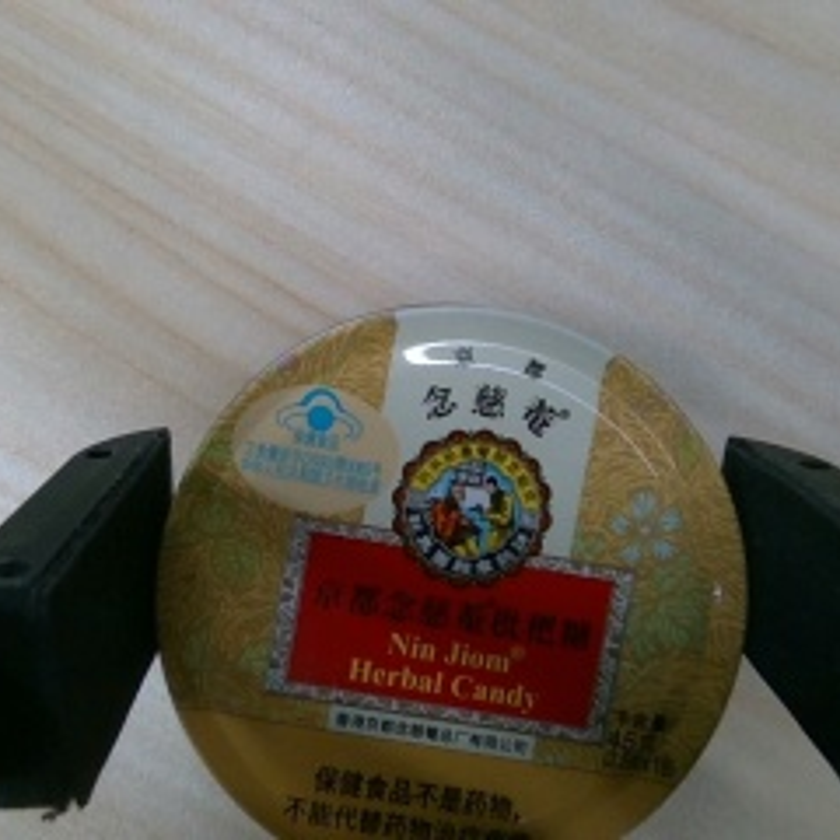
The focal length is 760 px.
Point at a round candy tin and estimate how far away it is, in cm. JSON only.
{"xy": [453, 603], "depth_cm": 7.9}
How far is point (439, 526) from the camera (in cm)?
7.9
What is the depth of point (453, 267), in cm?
12.0
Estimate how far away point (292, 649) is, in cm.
8.0
